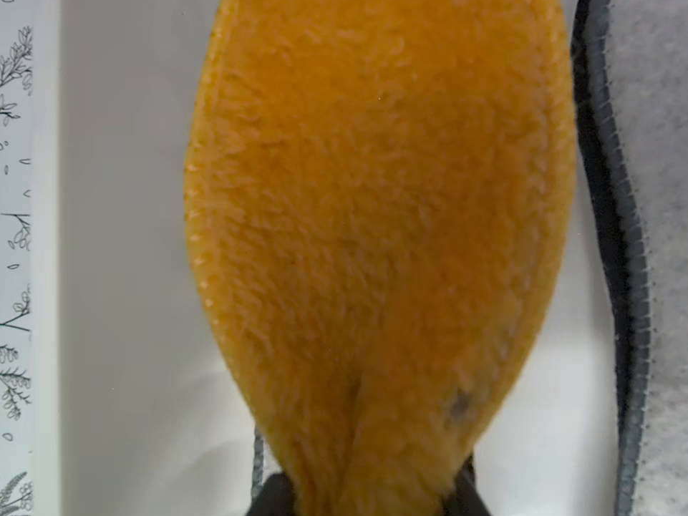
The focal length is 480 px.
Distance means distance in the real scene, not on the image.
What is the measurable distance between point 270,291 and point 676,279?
0.110 m

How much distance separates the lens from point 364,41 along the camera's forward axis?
0.300 ft

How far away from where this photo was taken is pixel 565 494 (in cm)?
15.3

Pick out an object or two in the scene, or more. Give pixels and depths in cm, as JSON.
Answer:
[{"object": "insole", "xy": [380, 126], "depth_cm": 9.0}]

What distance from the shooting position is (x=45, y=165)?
0.109 metres

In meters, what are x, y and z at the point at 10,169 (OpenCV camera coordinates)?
(-0.132, -0.033, 0.194)

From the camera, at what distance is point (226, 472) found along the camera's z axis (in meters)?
0.165

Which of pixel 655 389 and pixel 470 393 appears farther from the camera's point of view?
pixel 655 389

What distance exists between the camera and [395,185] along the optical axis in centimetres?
9.0

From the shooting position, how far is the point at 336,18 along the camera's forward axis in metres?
0.093

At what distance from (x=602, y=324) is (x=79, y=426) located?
145 millimetres

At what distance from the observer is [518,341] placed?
8.4cm

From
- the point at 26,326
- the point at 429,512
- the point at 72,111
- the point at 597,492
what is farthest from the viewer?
the point at 26,326

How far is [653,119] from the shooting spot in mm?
130

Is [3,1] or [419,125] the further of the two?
[3,1]

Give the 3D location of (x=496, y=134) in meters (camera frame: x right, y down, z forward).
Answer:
(0.028, -0.021, 0.087)

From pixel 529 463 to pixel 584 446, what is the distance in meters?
0.018

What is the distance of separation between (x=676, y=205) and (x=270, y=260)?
112 mm
